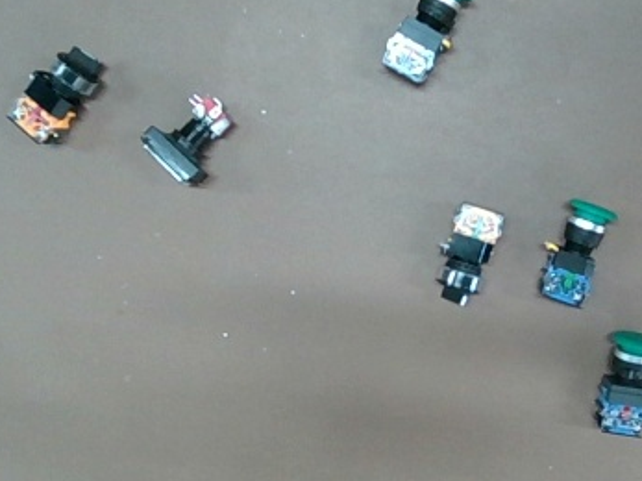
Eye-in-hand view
line length the point at (376, 313) to the green-capped buttons at (576, 252): 16.6 cm
camera range to the point at (217, 226): 59.7 cm
the green-capped buttons at (576, 252) camera distance: 54.0 cm
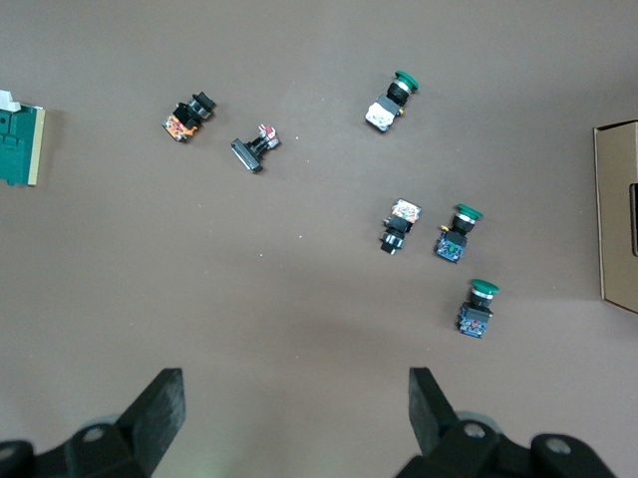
line length the load switch at (19, 131) to the point at (449, 273): 68.0 cm
camera range to the point at (263, 387): 62.2 cm
the load switch at (19, 131) camera distance: 57.8 cm
